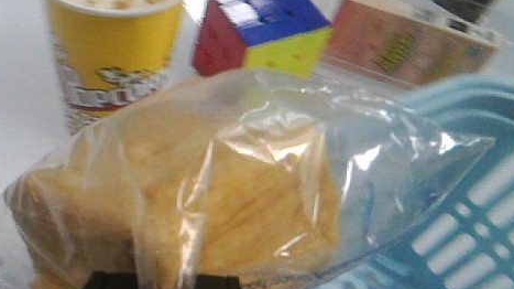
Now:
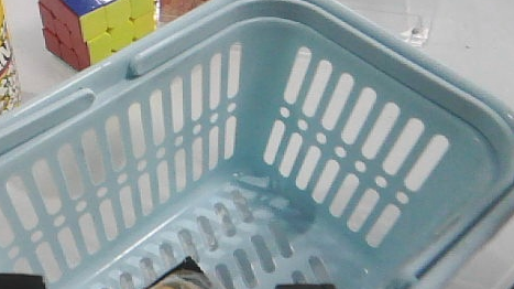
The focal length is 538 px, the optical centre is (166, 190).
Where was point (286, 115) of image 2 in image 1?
[464, 213]
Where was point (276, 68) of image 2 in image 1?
[472, 166]
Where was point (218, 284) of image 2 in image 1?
out of view
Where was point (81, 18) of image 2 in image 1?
[249, 48]
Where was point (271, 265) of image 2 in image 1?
out of view
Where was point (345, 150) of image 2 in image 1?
out of view
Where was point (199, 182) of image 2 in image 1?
hidden
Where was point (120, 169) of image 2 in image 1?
hidden
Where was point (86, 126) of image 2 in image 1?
hidden
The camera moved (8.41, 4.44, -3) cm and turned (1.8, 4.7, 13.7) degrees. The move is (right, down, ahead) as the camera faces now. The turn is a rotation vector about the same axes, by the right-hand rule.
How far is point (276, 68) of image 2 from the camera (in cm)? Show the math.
Match in image 1: (472, 166)
Lens distortion: small
Corrected for the turn = (472, 166) rotated by (-1.8, -4.7, -13.7) degrees = (404, 120)
Disparity in x = 404 − 276 = 128 px
Pixels from centre = 404 − 166 = 238 px
Depth = (focal length × move right − pixels from centre × move ahead) / disparity = (538 × 8.41 − 238 × (-3)) / 128 = (4524.58 − (-714)) / 128 = 5238.58 / 128 = 40.9 cm
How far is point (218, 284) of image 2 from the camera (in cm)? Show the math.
Match in image 1: out of view, so can't triangulate
Depth by eye ≈ 44.4 cm
